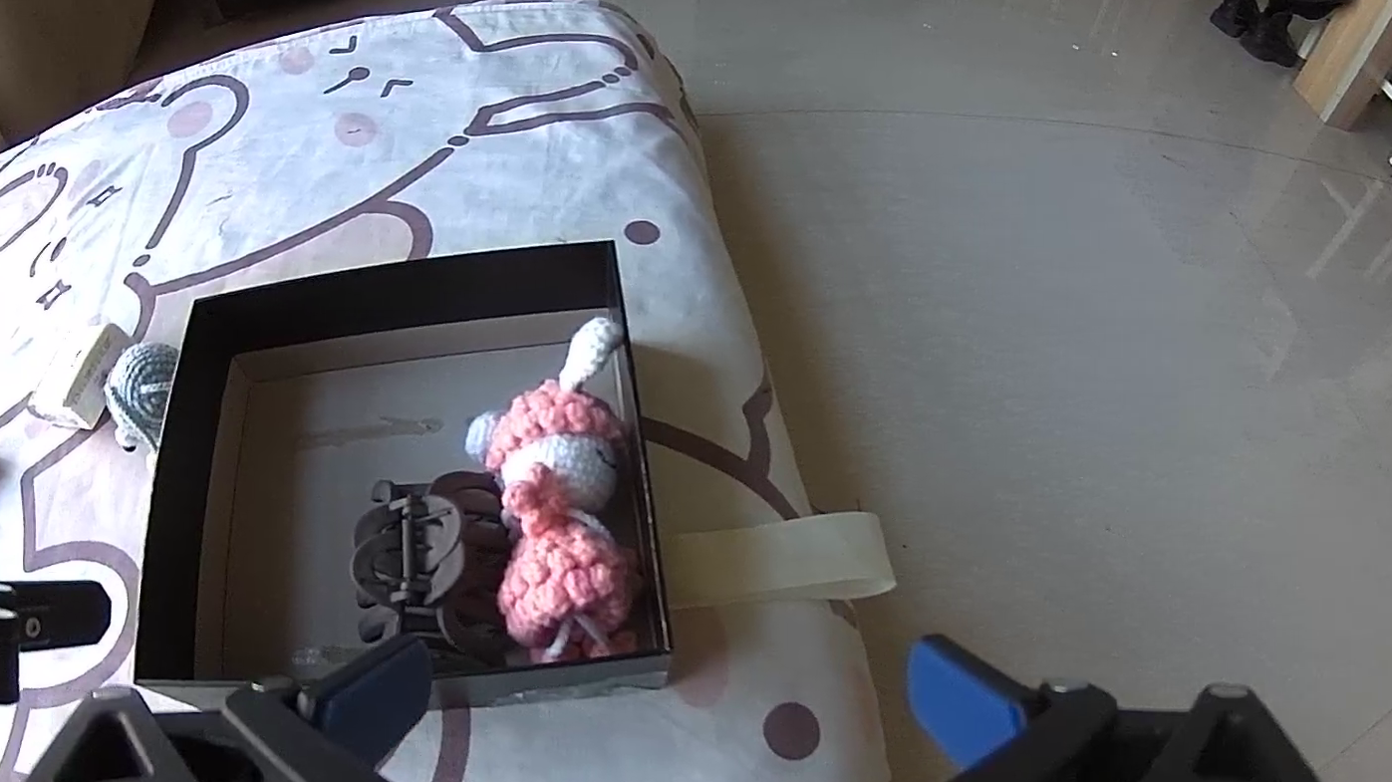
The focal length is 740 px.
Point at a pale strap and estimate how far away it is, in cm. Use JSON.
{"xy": [823, 557], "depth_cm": 30.5}
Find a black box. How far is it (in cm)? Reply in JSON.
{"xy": [314, 391], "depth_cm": 33.2}
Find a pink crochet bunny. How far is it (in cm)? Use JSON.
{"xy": [569, 588], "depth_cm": 23.7}
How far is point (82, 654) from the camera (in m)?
0.264
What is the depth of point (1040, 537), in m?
0.504
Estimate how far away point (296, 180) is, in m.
0.410
